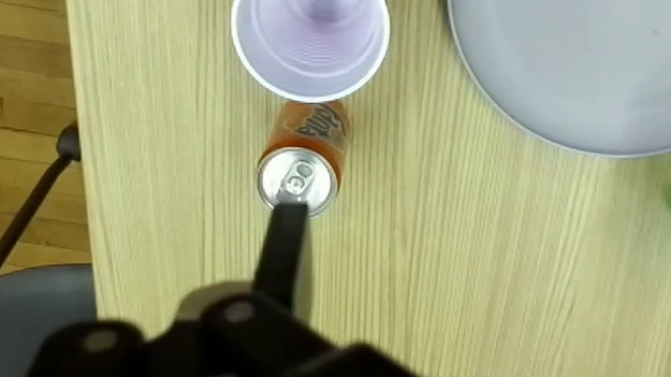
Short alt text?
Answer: Gripper over a table with tableware and a drink can
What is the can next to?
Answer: The can is next to a light purple cup.
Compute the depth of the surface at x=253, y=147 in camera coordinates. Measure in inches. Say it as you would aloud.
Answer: Twenty-four inches.
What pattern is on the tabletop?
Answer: Light wood grain
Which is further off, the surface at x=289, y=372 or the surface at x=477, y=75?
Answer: The surface at x=477, y=75.
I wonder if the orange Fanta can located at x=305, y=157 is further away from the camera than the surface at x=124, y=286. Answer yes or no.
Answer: No.
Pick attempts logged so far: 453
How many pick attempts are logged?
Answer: 453 pick attempts
